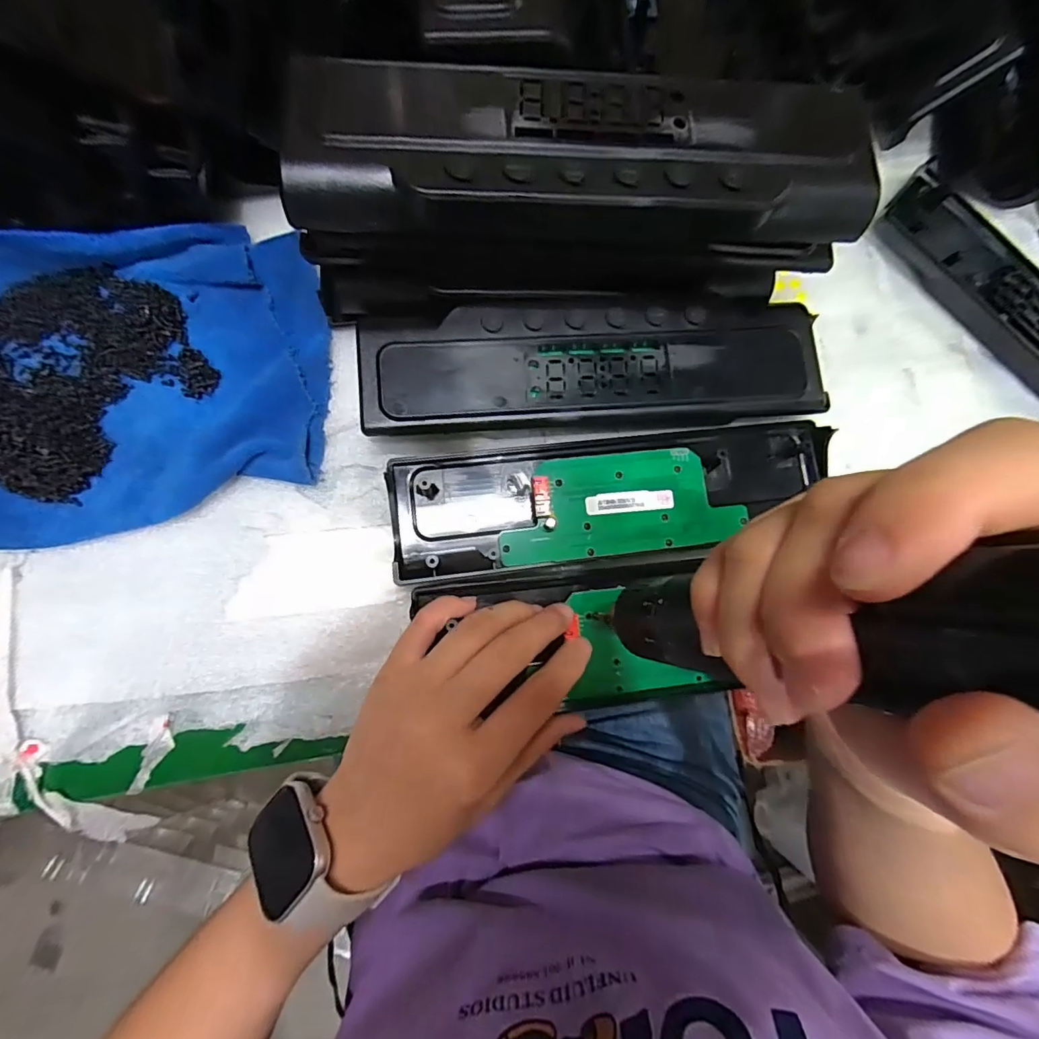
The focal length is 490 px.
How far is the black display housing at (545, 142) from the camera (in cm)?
21.2
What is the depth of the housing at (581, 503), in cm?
26.7
